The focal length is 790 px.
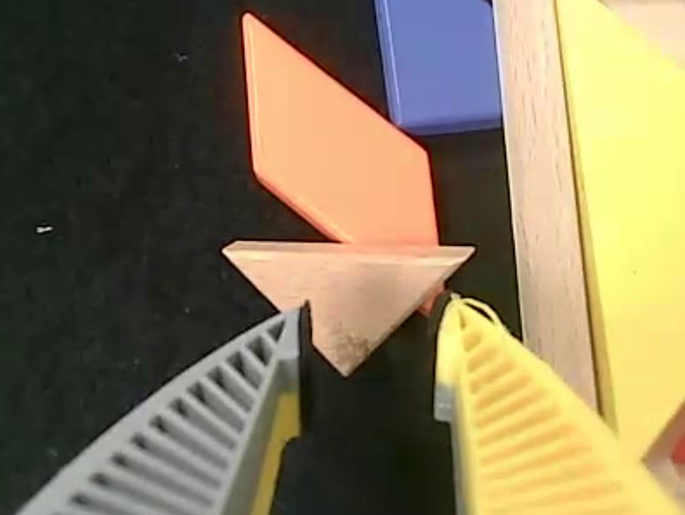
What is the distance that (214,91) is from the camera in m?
0.166

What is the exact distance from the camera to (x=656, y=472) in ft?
0.488

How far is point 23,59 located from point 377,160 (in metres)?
0.080

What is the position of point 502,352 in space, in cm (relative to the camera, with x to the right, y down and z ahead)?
(2.3, 1.4, 11.6)

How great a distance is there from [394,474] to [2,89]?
113 mm

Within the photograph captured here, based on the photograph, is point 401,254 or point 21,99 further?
point 21,99

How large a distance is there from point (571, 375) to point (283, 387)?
5.9 centimetres

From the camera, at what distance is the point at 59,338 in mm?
157

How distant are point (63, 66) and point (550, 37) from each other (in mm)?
103

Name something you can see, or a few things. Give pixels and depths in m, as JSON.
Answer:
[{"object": "tray", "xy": [526, 151], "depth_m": 0.155}, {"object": "orange parallelogram", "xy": [335, 143], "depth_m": 0.157}, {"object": "small tan triangle", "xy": [349, 290], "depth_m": 0.147}, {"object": "purple-blue triangle", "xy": [436, 39], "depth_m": 0.162}]

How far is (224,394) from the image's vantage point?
0.368 ft

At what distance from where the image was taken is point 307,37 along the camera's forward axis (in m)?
0.168

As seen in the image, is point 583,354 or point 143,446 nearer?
point 143,446

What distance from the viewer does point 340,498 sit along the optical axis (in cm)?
15.1

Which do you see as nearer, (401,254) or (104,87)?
(401,254)

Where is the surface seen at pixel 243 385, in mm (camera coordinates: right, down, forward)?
(-14, 18, 114)

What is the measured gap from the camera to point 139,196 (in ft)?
0.532

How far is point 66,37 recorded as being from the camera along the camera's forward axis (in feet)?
0.555
